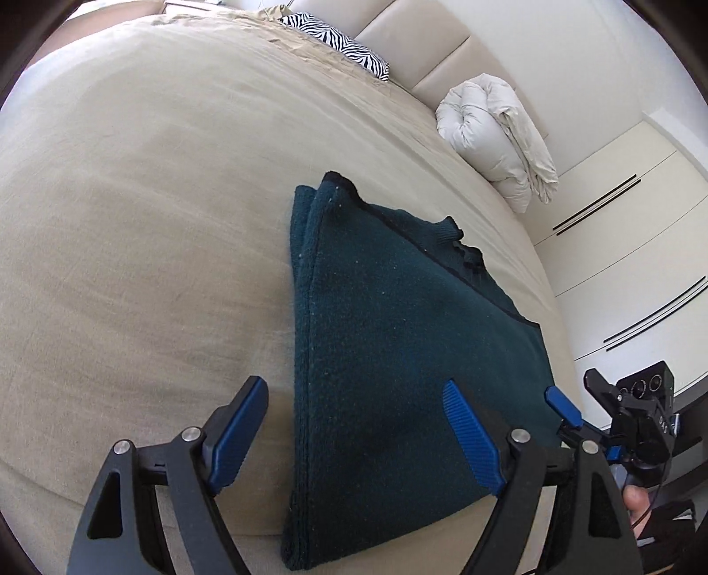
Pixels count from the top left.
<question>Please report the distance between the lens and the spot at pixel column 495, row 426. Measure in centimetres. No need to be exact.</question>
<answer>7 centimetres.</answer>
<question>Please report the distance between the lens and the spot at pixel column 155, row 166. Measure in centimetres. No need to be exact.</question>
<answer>11 centimetres.</answer>
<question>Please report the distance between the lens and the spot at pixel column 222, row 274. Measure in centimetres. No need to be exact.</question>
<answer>12 centimetres.</answer>
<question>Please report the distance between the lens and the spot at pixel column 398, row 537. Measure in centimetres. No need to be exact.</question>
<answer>11 centimetres.</answer>
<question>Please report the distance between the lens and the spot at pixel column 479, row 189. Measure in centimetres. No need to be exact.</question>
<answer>80 centimetres.</answer>
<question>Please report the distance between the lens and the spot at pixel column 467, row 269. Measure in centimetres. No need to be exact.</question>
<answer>32 centimetres.</answer>
